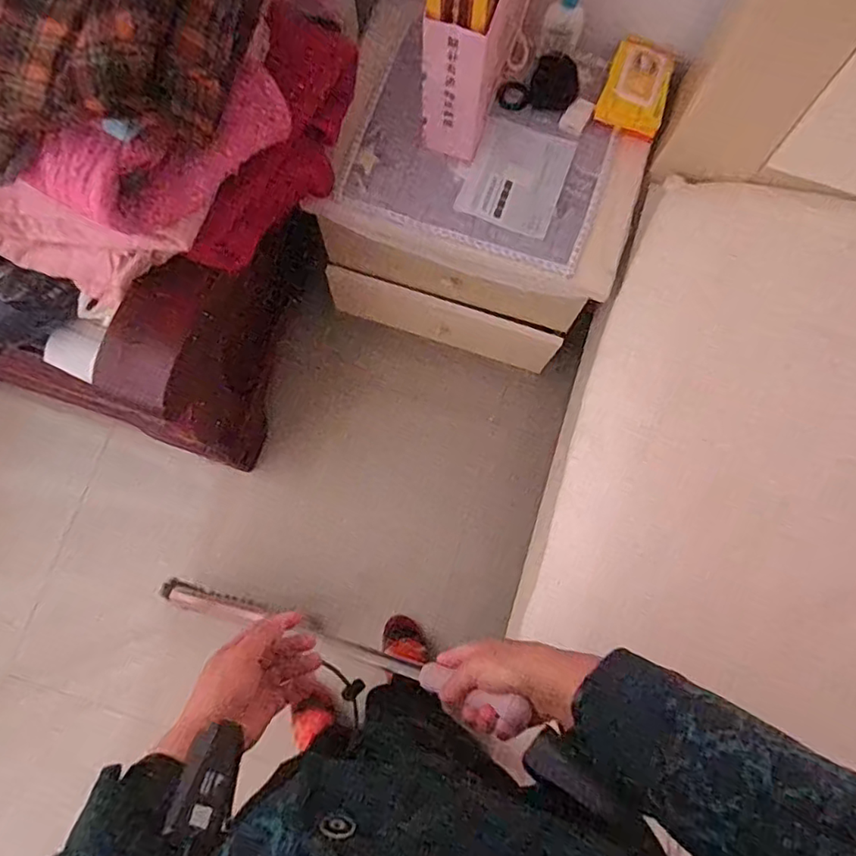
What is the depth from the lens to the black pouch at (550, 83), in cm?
92.0
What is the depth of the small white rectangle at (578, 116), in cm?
92.6
